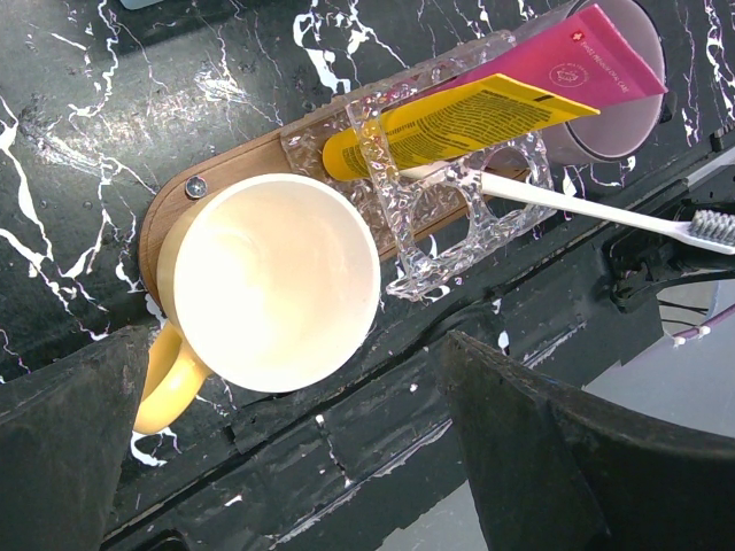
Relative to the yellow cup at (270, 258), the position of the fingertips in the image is lower.
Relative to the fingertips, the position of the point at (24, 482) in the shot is lower.
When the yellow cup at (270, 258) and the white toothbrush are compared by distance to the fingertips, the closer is the yellow cup.
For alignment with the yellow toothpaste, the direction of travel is right.
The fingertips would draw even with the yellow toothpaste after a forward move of 7.9 centimeters.
